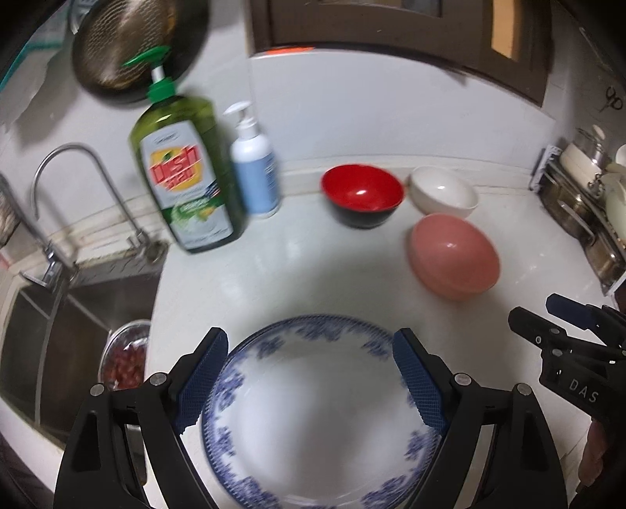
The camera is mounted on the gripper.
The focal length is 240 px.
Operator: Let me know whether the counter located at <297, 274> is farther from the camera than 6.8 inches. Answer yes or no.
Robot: yes
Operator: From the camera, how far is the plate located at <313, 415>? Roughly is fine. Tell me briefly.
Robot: Maybe 8 inches.
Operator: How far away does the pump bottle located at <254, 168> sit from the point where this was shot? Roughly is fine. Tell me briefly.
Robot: It's about 12 inches away.
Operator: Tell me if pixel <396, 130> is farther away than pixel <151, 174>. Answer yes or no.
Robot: yes
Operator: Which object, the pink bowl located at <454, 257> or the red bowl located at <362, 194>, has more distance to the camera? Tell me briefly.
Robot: That's the red bowl.
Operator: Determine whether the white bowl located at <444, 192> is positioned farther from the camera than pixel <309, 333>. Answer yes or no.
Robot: yes
